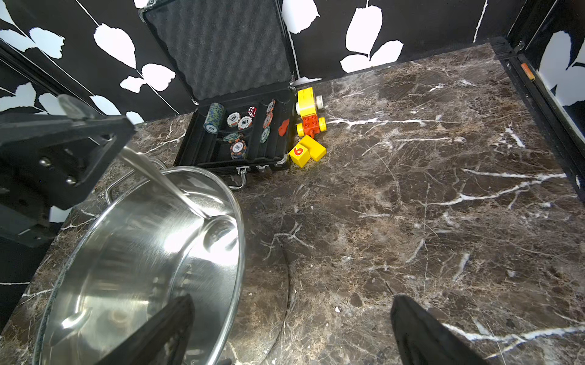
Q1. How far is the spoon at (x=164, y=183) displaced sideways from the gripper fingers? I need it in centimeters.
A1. 16.9 cm to the left.

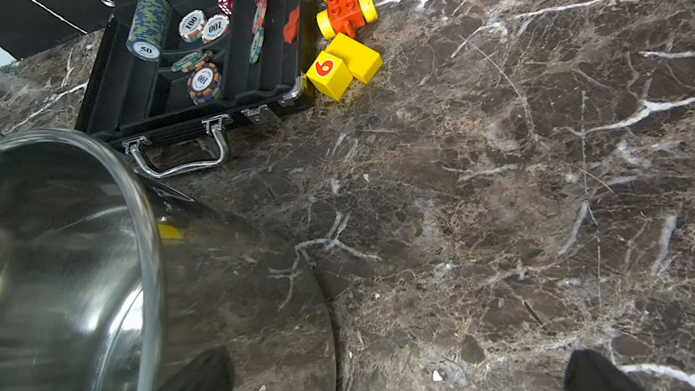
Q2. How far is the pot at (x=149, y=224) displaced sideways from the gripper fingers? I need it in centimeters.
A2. 10.2 cm to the left.

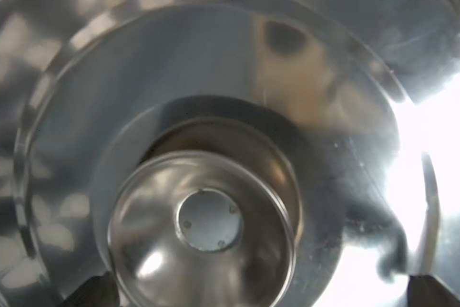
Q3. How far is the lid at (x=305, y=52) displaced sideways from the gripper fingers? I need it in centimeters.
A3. 1.5 cm to the right.

